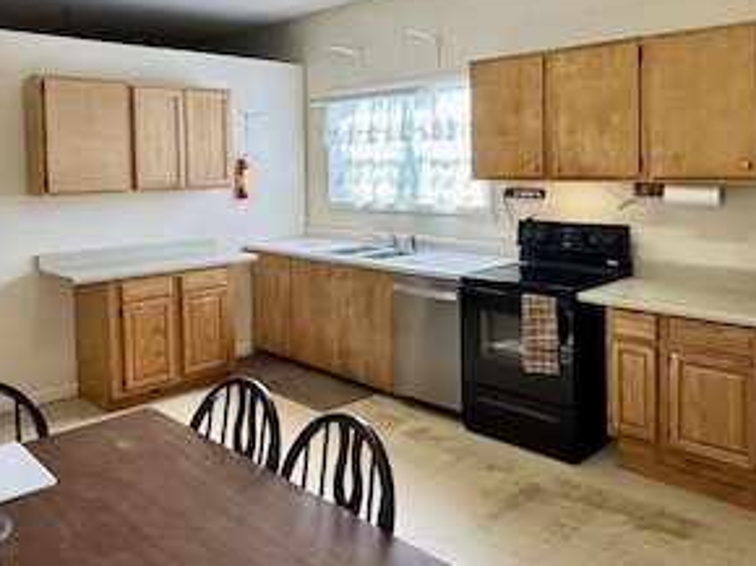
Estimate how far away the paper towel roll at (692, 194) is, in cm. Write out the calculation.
Endpoints: (662, 195), (723, 197)
Actual size ≈ 31.4 cm
Apparent size = √((723 − 662)² + (197 − 195)²) = 61 px
Focal length ≈ 680 px
Distance from the camera = focal length × actual size ÷ apparent size = 680 × 31.4 ÷ 61 = 350.0 cm
